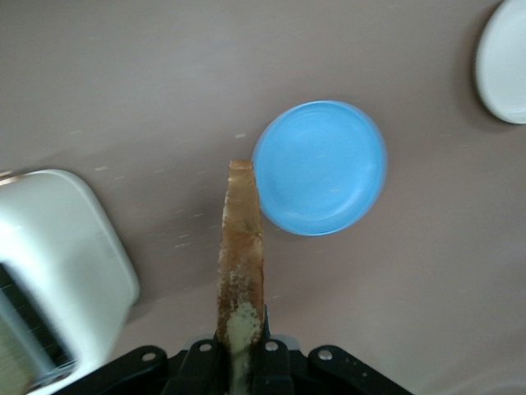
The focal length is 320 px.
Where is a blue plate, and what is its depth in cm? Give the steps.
Position in the image: (320, 156)
Edge pixels: (309, 103), (333, 232)
Span in pixels = √((333 − 309)² + (232 − 103)²) = 131 px
Real span ≈ 19.7 cm
Distance from the camera = focal length × real span / span in pixels = 320 × 19.7 / 131 = 48.1 cm
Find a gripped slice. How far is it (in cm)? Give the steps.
Position in the image: (240, 296)
Edge pixels: (219, 277), (262, 278)
Span in pixels = √((262 − 219)² + (278 − 277)²) = 43 px
Real span ≈ 1.6 cm
Distance from the camera = focal length × real span / span in pixels = 320 × 1.6 / 43 = 11.9 cm
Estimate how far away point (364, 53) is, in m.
0.453
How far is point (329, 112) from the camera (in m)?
0.453
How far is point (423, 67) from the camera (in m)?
0.473
